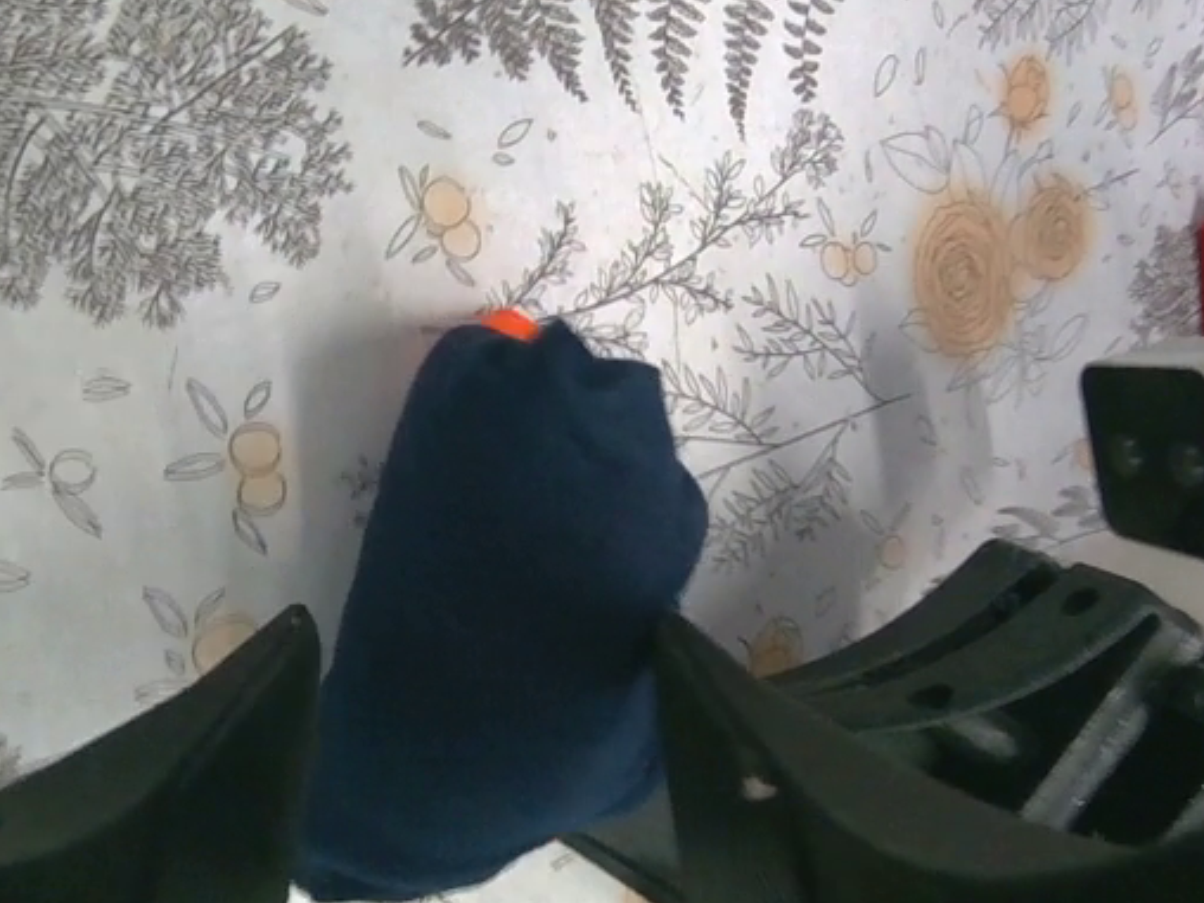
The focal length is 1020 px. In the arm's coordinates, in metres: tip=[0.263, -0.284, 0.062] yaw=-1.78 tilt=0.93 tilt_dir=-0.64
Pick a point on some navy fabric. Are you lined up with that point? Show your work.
Navy fabric: at (532, 548)
Going straight down, the gripper lands at: (490, 630)
Offset right in the picture ~ 0.004 m
Offset up in the picture ~ 0.012 m
Picture right, in the arm's axes = (cos(yaw), sin(yaw)) = (cos(-1.78), sin(-1.78)) = (-0.208, -0.978)
Picture up, in the arm's axes = (-sin(yaw), cos(yaw)) = (0.978, -0.208)
Move = offset right * picture right + offset up * picture up = 0.004 * (-0.208, -0.978) + 0.012 * (0.978, -0.208) = (0.011, -0.006) m
Goal = tip + move = (0.263, -0.284) + (0.011, -0.006) = (0.274, -0.290) m
Distance to move = sqrt(0.011**2 + (-0.006)**2) = 0.013 m
Lined up (within 0.02 m)? 0.013 < 0.02, so yes
